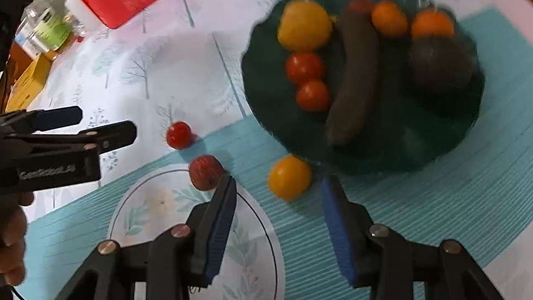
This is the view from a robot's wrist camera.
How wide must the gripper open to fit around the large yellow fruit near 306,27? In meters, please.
0.049 m

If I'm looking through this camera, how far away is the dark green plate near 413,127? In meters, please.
0.194 m

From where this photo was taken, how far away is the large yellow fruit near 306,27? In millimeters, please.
221 mm

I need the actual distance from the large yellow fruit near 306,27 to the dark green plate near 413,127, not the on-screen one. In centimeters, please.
12.9 cm

